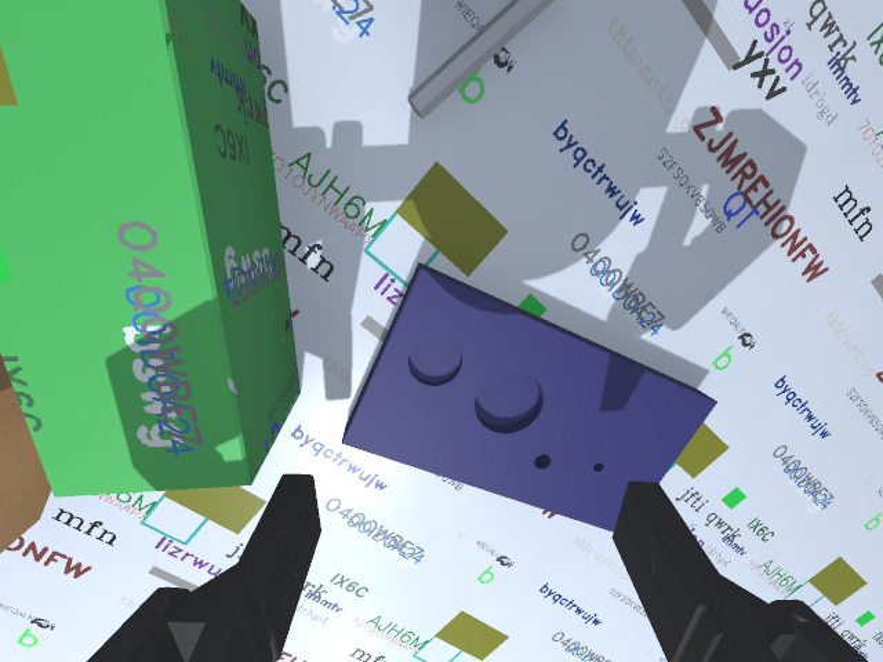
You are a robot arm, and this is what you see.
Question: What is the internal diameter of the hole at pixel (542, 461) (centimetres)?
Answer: approx. 0.8 cm

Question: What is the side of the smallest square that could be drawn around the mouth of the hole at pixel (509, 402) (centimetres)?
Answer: approx. 2.9 cm

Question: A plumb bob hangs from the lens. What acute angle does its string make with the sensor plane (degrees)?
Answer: approx. 71°

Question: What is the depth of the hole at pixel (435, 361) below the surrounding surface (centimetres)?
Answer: approx. 0.4 cm

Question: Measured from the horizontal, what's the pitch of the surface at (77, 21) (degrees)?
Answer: approx. 0°

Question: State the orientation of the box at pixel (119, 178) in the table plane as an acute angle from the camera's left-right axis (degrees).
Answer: approx. 90°

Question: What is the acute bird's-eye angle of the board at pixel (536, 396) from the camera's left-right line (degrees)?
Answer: approx. 25°

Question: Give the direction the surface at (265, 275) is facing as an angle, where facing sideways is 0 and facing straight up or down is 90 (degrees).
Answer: approx. 0°

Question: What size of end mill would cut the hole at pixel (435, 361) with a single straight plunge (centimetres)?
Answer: approx. 2.1 cm

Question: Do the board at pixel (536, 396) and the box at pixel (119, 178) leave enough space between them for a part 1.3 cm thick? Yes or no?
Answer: yes

